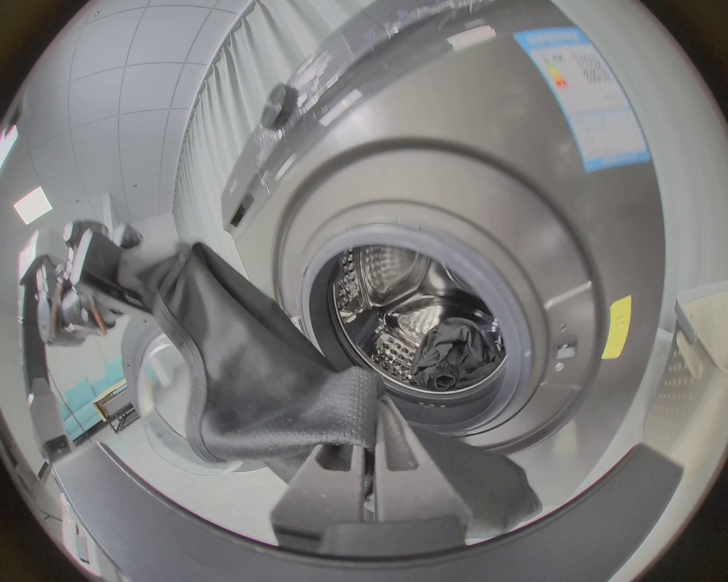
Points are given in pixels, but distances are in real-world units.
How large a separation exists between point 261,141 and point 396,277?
0.440m

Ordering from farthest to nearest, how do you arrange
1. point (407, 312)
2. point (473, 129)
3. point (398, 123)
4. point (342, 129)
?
1. point (407, 312)
2. point (342, 129)
3. point (398, 123)
4. point (473, 129)

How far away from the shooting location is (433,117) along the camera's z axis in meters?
0.114

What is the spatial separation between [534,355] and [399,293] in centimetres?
42.4

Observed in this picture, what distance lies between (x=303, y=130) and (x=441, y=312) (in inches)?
19.03

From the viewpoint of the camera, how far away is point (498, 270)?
5.61 inches

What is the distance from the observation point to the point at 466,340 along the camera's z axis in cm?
33.2

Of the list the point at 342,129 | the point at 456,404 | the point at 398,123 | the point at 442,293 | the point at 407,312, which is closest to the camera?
the point at 398,123

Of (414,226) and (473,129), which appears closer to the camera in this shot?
(473,129)

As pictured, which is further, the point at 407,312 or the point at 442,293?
the point at 407,312

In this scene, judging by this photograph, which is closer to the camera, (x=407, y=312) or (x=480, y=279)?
(x=480, y=279)

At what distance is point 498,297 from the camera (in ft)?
0.475

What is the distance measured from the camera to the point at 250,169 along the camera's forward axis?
24.5 cm

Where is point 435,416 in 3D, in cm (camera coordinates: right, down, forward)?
(11.4, 20.6, 27.7)

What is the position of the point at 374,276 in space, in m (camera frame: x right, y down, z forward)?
(0.027, -0.043, 0.598)

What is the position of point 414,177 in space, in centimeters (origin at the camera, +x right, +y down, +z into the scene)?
(4.2, -9.6, 15.2)

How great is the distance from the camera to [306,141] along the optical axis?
0.179 metres

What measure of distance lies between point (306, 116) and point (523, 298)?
0.273 m

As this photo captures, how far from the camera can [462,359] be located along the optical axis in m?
0.342

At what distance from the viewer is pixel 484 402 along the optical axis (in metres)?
0.216

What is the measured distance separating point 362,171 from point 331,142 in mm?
45

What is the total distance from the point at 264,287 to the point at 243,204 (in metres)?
0.164

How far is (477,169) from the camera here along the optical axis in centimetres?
12.0
